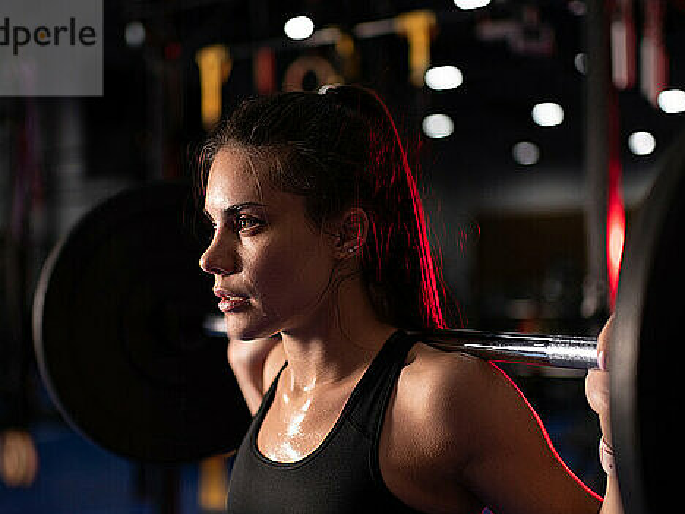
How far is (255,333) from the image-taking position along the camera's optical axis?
1095 mm

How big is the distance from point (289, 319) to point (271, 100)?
31cm

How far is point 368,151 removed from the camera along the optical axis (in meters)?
1.15

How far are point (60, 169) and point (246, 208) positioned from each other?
7584 mm

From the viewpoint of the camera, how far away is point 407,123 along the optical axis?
124 cm

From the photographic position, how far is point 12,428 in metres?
2.38

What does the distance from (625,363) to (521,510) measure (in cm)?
44

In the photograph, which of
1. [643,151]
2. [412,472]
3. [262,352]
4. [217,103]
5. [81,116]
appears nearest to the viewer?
[412,472]

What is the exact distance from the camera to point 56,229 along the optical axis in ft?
27.6

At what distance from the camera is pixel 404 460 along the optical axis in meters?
1.01

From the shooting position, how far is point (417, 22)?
3008 mm

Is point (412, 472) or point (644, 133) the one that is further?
point (644, 133)

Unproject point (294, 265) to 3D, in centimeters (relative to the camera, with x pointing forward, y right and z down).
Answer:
(108, -6, 1)

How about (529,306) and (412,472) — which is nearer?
(412,472)

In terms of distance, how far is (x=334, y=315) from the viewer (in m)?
1.15

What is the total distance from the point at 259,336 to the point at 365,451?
0.20 m

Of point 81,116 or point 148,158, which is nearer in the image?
point 148,158

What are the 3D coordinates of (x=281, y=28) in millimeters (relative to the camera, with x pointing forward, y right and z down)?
(4757, -341, -1279)

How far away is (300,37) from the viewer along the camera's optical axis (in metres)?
3.47

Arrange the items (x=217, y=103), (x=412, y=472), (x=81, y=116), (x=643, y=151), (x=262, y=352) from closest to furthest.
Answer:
(x=412, y=472) → (x=262, y=352) → (x=217, y=103) → (x=81, y=116) → (x=643, y=151)

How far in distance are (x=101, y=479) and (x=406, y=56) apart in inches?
129

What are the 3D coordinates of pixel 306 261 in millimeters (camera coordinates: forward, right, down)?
(1089, -46, 6)

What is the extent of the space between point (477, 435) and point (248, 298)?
0.33m
